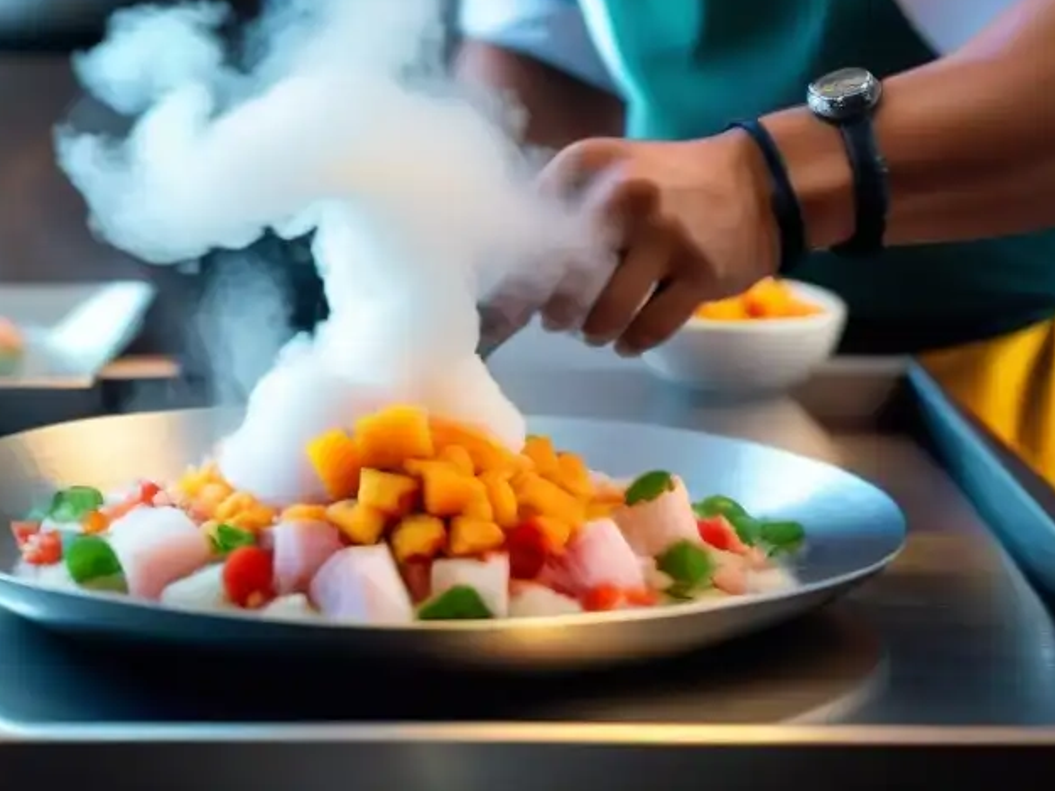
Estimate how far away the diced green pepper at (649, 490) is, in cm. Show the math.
Edges: (623, 499), (673, 475)
Actual span ≈ 2.9 cm
Span in the image = √((673 - 623)² + (499 - 475)²) = 55 px
Focal length ≈ 1990 px
Distance from the camera = focal length · actual span / span in the image = 1990 · 2.9 / 55 = 104.9 cm
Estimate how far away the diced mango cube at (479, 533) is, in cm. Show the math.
Edges: (449, 536), (504, 536)
Actual span ≈ 2.6 cm
Span in the image = 504 - 449 = 55 px
Distance from the camera = focal length · actual span / span in the image = 1990 · 2.6 / 55 = 94.1 cm
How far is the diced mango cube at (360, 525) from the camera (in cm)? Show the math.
Edges: (327, 508), (382, 535)
Actual span ≈ 2.9 cm
Span in the image = √((382 - 327)² + (535 - 508)²) = 61 px
Distance from the camera = focal length · actual span / span in the image = 1990 · 2.9 / 61 = 94.6 cm
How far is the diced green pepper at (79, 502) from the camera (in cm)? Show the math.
Edges: (48, 507), (104, 503)
Actual span ≈ 3.0 cm
Span in the image = √((104 - 48)² + (507 - 503)²) = 56 px
Distance from the camera = focal length · actual span / span in the image = 1990 · 3.0 / 56 = 106.6 cm
